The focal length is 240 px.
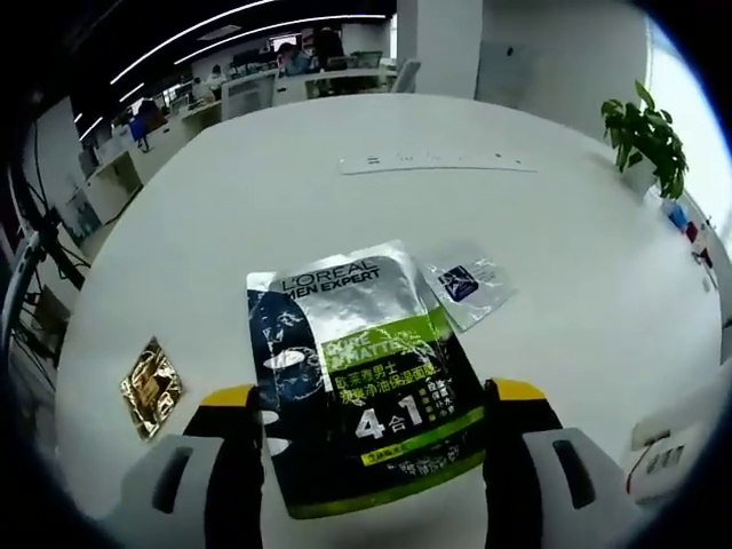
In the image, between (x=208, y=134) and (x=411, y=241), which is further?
(x=208, y=134)

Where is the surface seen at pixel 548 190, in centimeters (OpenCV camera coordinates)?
(25.2, -11.7, 25.9)

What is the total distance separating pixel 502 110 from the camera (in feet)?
2.041

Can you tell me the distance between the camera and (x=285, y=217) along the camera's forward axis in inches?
8.56

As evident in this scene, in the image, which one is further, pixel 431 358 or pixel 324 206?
pixel 324 206

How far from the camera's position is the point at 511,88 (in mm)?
1837

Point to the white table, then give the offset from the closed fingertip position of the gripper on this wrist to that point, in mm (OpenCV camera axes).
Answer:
[343,206], offset (-23, -115, 101)

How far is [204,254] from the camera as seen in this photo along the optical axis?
192mm

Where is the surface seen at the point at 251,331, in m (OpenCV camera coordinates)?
(-0.079, 0.038, 0.142)

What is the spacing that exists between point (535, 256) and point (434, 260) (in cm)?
10.0

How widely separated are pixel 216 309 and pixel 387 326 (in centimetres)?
12.7

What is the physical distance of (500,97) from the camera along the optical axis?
6.794 ft

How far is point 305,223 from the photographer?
0.210 m

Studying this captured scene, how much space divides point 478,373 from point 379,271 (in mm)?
95

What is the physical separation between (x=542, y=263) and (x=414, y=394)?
0.160 meters

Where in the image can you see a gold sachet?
(150, 386)

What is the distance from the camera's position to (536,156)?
1.124 ft

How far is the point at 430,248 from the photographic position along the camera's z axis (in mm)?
187

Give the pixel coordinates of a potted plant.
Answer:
[645, 137]

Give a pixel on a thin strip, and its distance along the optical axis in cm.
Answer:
(440, 162), 28.4 cm

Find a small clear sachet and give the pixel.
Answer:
[467, 284]

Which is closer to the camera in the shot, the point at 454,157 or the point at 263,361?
the point at 263,361
